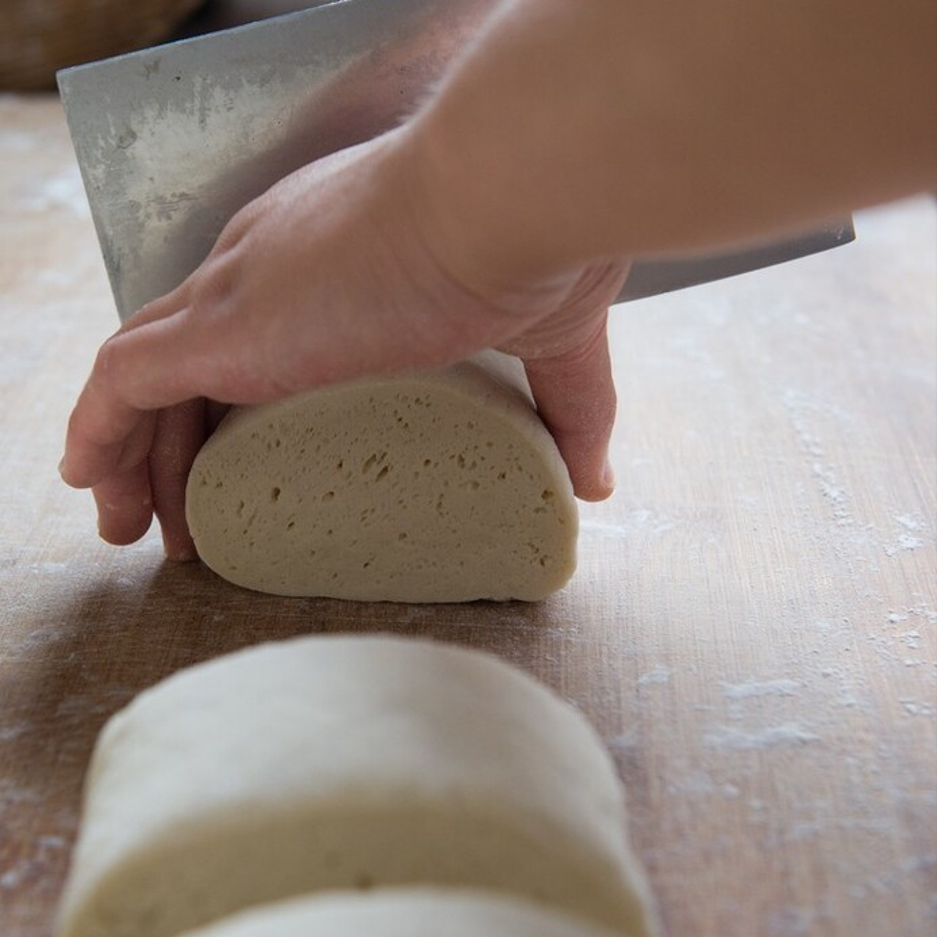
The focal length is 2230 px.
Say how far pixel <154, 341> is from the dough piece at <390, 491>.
6.4 centimetres.

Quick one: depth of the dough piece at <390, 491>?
46.9 centimetres.

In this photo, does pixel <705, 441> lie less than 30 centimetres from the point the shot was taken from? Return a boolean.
False

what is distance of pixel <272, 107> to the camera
46.7 centimetres.

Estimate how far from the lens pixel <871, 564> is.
48.1 centimetres.

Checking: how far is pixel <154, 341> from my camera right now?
44.1 centimetres.

